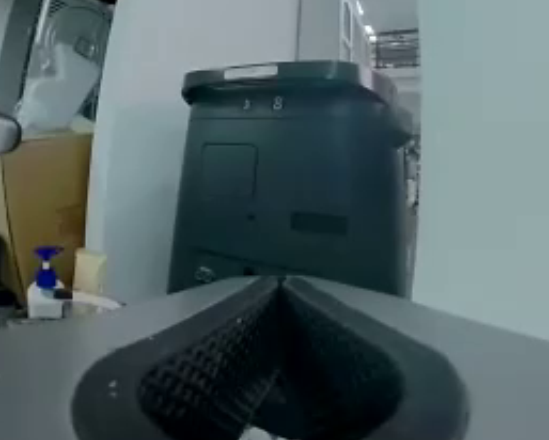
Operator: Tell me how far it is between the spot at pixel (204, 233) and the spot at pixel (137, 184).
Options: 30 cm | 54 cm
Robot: 30 cm
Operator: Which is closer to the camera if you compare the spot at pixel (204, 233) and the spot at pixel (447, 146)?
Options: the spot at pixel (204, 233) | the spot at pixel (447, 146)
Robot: the spot at pixel (447, 146)
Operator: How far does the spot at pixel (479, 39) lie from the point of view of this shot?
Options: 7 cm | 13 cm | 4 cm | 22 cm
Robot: 22 cm
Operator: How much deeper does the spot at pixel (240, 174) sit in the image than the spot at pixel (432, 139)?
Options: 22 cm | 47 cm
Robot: 47 cm
